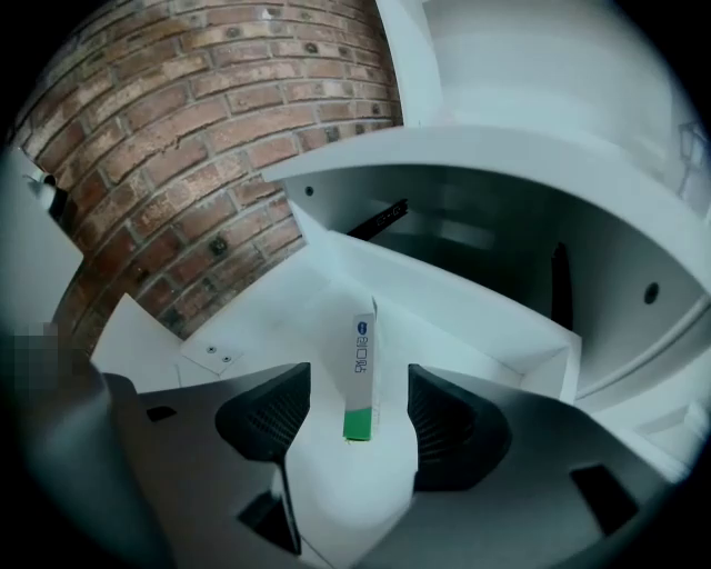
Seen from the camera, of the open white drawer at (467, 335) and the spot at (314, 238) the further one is the spot at (314, 238).
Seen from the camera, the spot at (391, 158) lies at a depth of 7.1 centimeters.
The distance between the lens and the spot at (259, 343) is 23.9 centimeters.
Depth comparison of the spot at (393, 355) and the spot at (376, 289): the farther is the spot at (376, 289).
